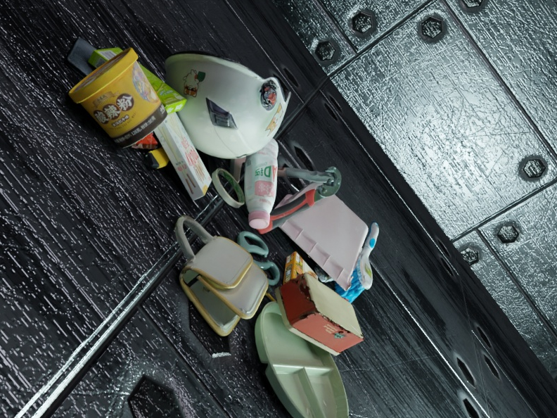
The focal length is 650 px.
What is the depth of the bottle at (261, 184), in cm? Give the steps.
Edges: (269, 141), (265, 228)
True size across the line of sight ≈ 17.2 cm
Size in the image = √((269 - 265)² + (228 - 141)²) = 87 px
Distance = focal length × true size / size in the image = 650 × 17.2 / 87 = 128.5 cm
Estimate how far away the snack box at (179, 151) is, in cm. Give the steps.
Edges: (163, 121), (204, 196)
True size across the line of sight ≈ 14.7 cm
Size in the image = √((204 - 163)² + (196 - 121)²) = 85 px
Distance = focal length × true size / size in the image = 650 × 14.7 / 85 = 112.4 cm
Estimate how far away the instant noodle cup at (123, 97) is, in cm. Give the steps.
Edges: (99, 65), (146, 136)
True size across the line of sight ≈ 12.9 cm
Size in the image = √((146 - 99)² + (136 - 65)²) = 85 px
Distance = focal length × true size / size in the image = 650 × 12.9 / 85 = 98.6 cm
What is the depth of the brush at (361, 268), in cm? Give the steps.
Edges: (378, 225), (337, 293)
True size across the line of sight ≈ 18.7 cm
Size in the image = √((378 - 337)² + (293 - 225)²) = 79 px
Distance = focal length × true size / size in the image = 650 × 18.7 / 79 = 153.9 cm
